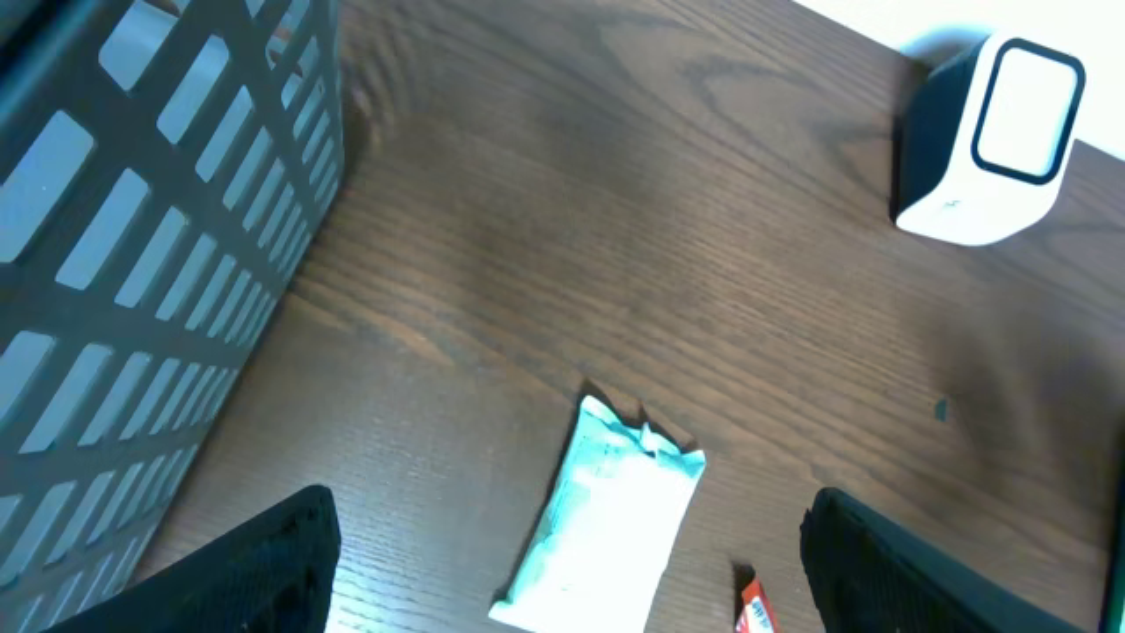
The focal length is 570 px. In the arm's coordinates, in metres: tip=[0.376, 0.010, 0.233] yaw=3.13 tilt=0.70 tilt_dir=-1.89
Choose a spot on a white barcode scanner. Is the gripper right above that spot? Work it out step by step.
White barcode scanner: at (990, 115)
Where the gripper would land: (458, 461)
Error right in the image ≈ 0.324 m
Error up in the image ≈ 0.222 m
Image right, in the arm's axes = (cos(yaw), sin(yaw)) = (cos(3.13), sin(3.13)) = (-1.000, 0.012)
Image up, in the arm's axes = (-sin(yaw), cos(yaw)) = (-0.012, -1.000)
Move = error right * image right + error up * image up = 0.324 * (-1.000, 0.012) + 0.222 * (-0.012, -1.000) = (-0.327, -0.218) m
Goal = tip + move = (0.376, 0.010) + (-0.327, -0.218) = (0.049, -0.208) m
Distance to move = sqrt((-0.327)^2 + (-0.218)^2) = 0.393 m
Lined up (within 0.02 m)? 0.393 >= 0.02, so no
